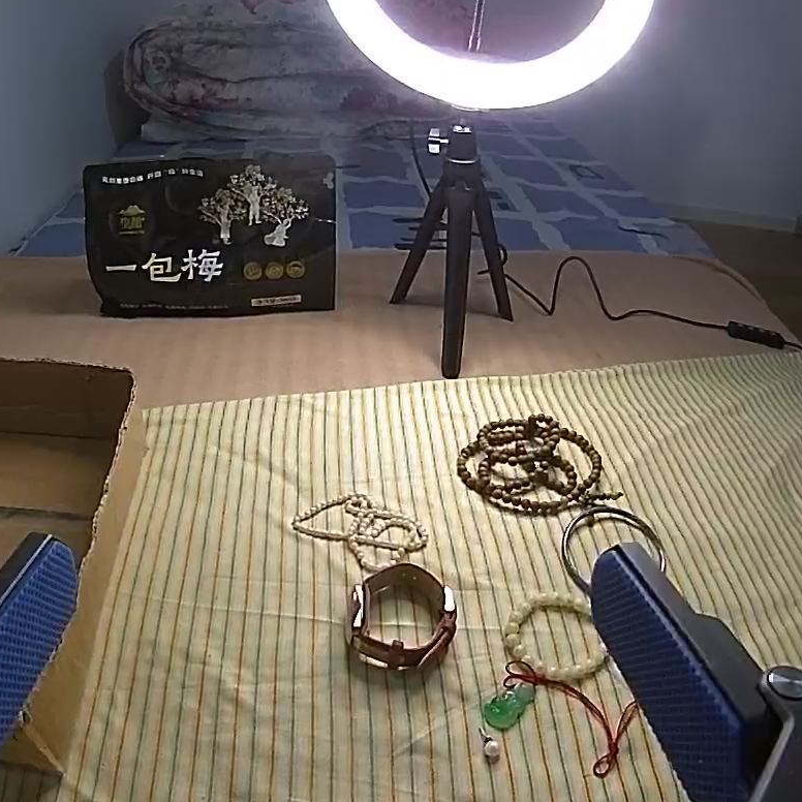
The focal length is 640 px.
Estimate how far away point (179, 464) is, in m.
0.417
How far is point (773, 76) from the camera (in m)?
1.460
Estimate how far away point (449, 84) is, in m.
0.444
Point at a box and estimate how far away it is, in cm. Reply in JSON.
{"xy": [195, 232], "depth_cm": 55.3}
